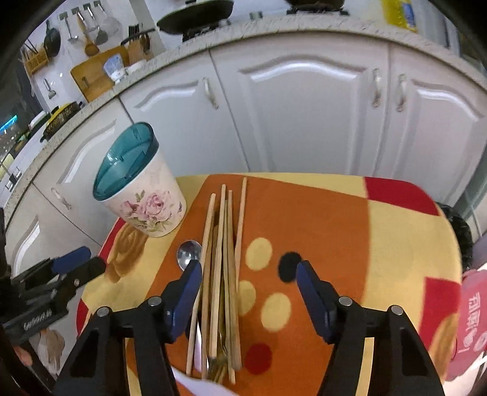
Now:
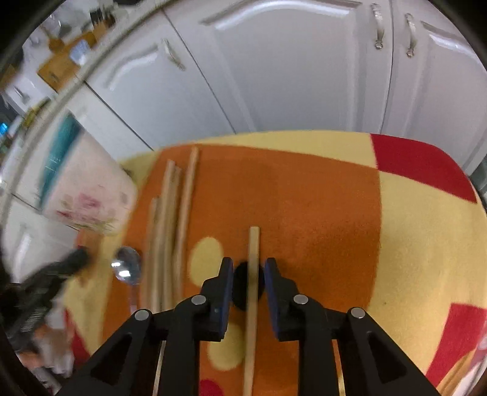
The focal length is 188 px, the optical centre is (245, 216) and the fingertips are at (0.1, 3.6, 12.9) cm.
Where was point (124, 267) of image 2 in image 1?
[187, 256]
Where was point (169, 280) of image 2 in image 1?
[232, 265]
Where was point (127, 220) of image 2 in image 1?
[178, 225]
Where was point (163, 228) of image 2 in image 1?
[224, 229]
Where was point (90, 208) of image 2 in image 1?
[155, 207]
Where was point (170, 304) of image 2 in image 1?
[232, 281]
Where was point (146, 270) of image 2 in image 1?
[207, 259]
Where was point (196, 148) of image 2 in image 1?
[245, 178]
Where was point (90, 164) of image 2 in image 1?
[164, 172]
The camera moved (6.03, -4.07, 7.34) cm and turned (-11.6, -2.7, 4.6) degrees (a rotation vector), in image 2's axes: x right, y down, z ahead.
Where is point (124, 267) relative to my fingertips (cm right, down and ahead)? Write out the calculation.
In image 1: (187, 256)
Lens distortion: too large to triangulate
Estimated depth: about 15.2 cm
Right of the camera: about -11.9 cm
Down from the camera: about 5.1 cm
Offset = (right, down, depth) - fingertips = (-11.9, 5.1, 15.2) - (0.1, 3.6, 12.9) = (-12.0, 1.5, 2.3) cm
Would closing now pinch that exact spot? no
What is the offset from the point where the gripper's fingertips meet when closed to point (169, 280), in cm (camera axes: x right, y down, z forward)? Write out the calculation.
In image 1: (232, 265)
Lens distortion: too large to triangulate
Estimated depth: about 14.5 cm
Right of the camera: about -6.6 cm
Down from the camera: about 5.5 cm
Offset = (right, down, depth) - fingertips = (-6.6, 5.5, 14.5) - (0.1, 3.6, 12.9) = (-6.7, 1.9, 1.6) cm
Would closing now pinch that exact spot? no
